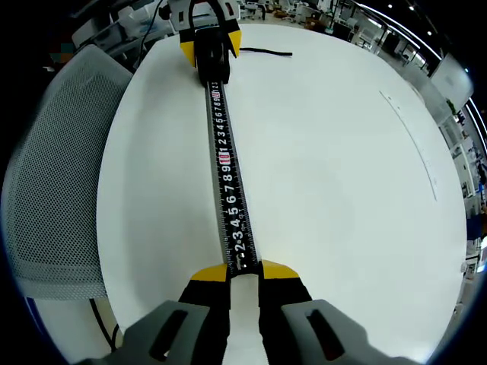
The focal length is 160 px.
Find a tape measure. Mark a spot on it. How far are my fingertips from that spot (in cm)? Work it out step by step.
Where the fingertips would meet: pixel (250, 261), depth ≈ 12.5 cm
Tape measure: pixel (236, 230), depth ≈ 12.5 cm
Forward = object depth − fingertip depth = 12.5 − 12.5 = 0.0 cm
Right of the fingertips ≈ -1.2 cm
Down from the fingertips ≈ -2.8 cm
Straight-line distance = √(forward² + right² + down²) = √(0.0² + (-1.2)² + (-2.8)²) = 3.0 cm
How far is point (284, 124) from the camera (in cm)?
17.6
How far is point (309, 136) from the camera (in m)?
0.17
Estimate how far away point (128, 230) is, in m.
0.13
